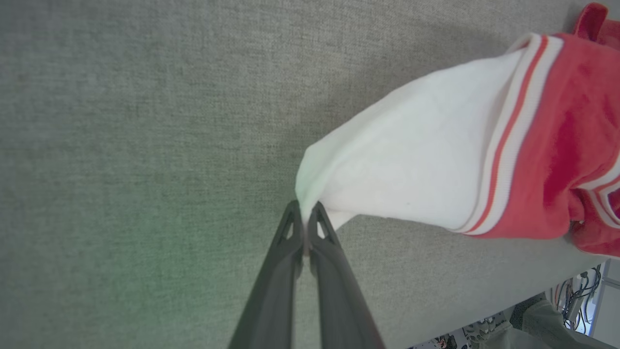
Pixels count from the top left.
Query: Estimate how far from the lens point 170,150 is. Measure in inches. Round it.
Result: 4 inches or so.
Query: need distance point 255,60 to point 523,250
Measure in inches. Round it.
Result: Roughly 10 inches in a straight line.
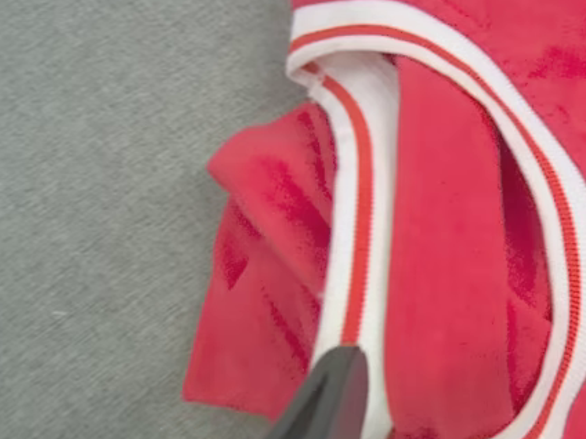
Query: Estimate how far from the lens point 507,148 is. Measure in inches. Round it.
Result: 6 inches or so.
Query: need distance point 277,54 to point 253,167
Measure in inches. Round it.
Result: Roughly 3 inches in a straight line.
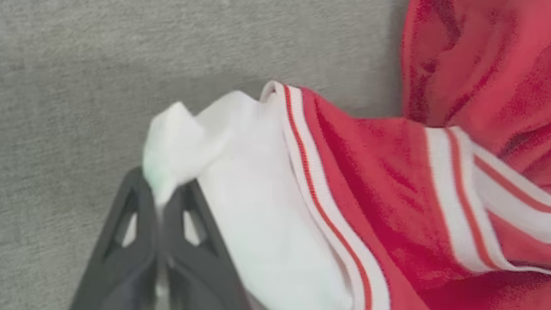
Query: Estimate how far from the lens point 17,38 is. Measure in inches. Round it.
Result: 7 inches or so.
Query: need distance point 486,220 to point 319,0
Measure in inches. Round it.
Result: Roughly 5 inches in a straight line.
